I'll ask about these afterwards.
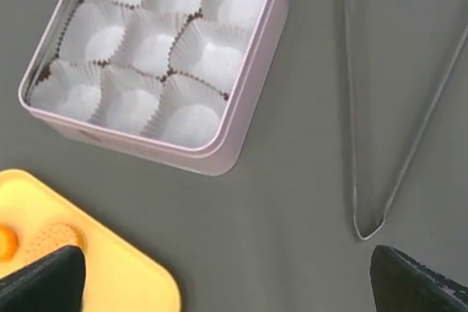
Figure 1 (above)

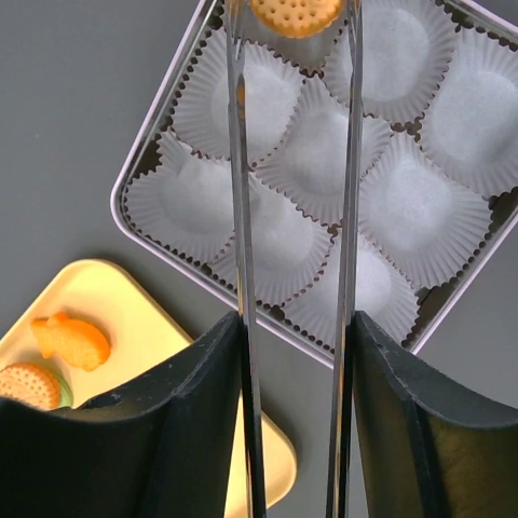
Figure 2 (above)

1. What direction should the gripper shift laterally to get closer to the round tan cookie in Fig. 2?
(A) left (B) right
(A)
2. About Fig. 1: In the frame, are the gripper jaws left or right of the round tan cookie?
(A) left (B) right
(B)
